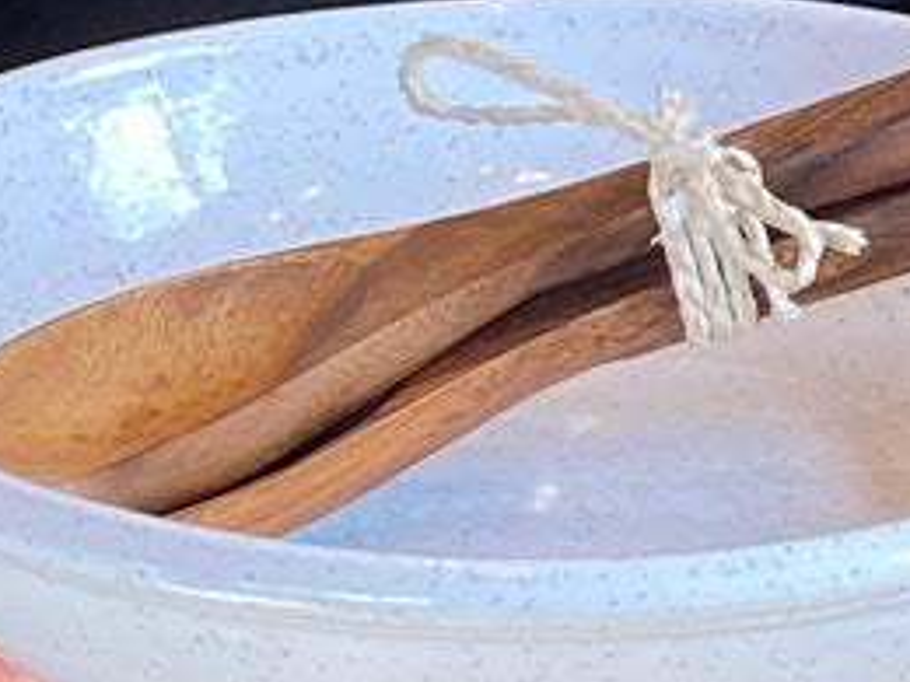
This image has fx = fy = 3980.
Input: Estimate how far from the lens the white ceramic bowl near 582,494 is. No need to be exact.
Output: 31 inches
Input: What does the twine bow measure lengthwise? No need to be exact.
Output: 3 inches
